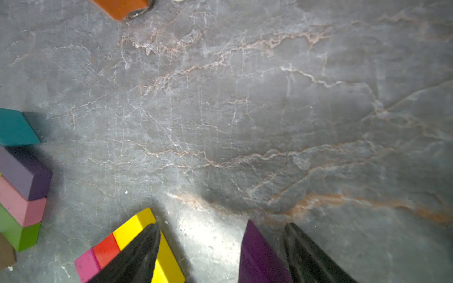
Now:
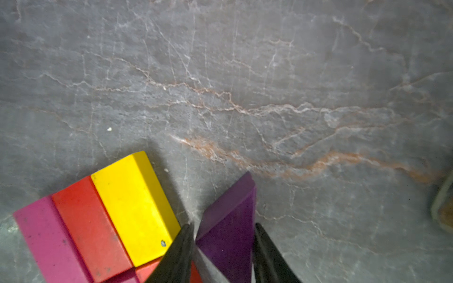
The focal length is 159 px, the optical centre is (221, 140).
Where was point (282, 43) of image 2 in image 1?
[239, 101]
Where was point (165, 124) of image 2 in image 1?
[161, 184]
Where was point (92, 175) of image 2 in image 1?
[114, 232]
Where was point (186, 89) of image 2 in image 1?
[172, 154]
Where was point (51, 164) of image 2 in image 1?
[95, 221]
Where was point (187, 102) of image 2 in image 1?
[173, 164]
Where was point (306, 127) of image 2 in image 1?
[277, 172]
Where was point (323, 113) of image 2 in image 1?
[291, 157]
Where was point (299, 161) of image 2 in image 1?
[277, 207]
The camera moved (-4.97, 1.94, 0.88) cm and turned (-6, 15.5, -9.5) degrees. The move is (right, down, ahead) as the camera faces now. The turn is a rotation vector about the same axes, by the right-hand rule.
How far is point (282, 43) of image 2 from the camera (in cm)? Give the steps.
Match in image 1: (239, 101)
Lens distortion: small, but non-square pixels can throw off triangulation
Estimated depth ≈ 9.8 cm
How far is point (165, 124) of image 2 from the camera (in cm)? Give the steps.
Match in image 1: (161, 184)
Lens distortion: small
Corrected for the turn = (161, 184) rotated by (6, -15.5, 9.5) degrees = (101, 156)
Parallax in x = 101 - 165 = -64 px
Pixels from centre = 101 - 221 = -120 px
Depth = (focal length · move right - pixels from centre · move ahead) / parallax = (159 · (-4.97) - (-120) · 0.88) / (-64) = (-790.23 - (-105.6)) / (-64) = -684.63 / (-64) = 10.7 cm
